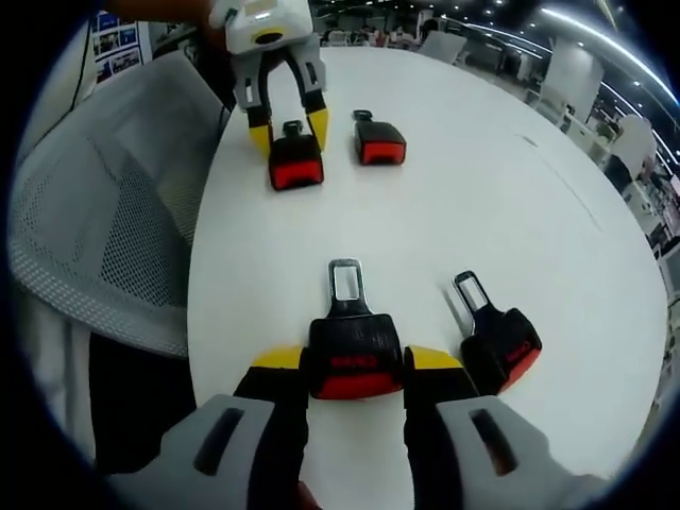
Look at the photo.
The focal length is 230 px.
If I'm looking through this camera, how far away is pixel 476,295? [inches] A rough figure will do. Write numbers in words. six inches
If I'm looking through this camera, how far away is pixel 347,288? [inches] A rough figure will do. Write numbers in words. six inches
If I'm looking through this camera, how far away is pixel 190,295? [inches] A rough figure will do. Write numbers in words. six inches
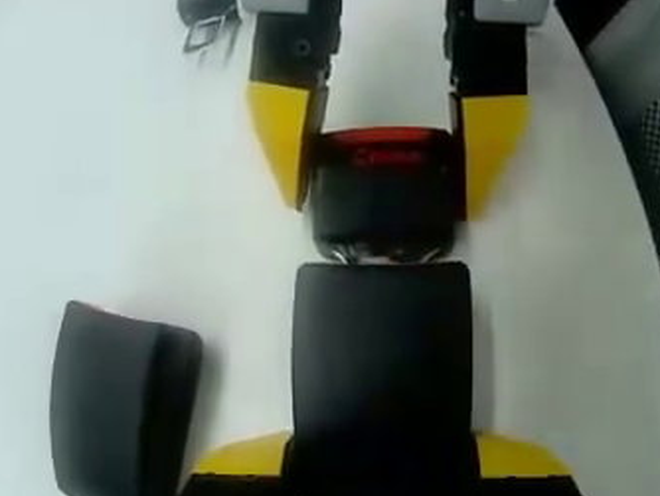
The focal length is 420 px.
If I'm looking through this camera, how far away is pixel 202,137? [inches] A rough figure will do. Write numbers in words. seven inches
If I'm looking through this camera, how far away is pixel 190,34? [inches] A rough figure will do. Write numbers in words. nine inches
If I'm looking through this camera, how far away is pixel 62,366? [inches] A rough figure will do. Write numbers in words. five inches
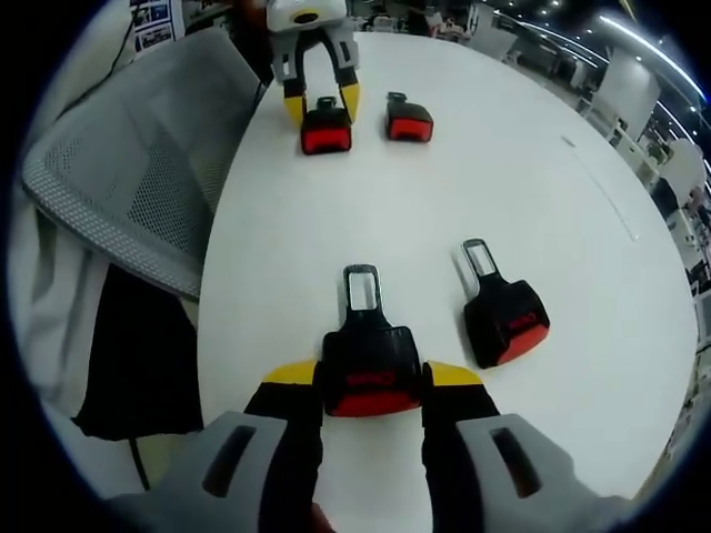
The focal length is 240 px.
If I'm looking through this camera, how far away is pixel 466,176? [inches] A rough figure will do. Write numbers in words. nine inches
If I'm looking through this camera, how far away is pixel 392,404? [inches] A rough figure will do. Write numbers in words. four inches
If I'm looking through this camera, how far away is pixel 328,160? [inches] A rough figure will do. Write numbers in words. nine inches
